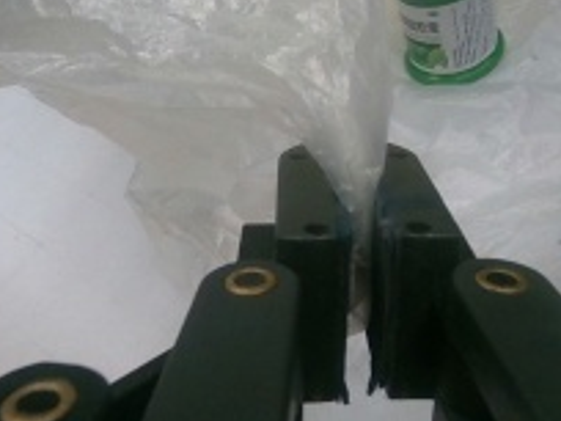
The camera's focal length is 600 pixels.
* **depth at the spot at x=367, y=257:** 3.9 inches.
* **green label position in the image:** x=455, y=31
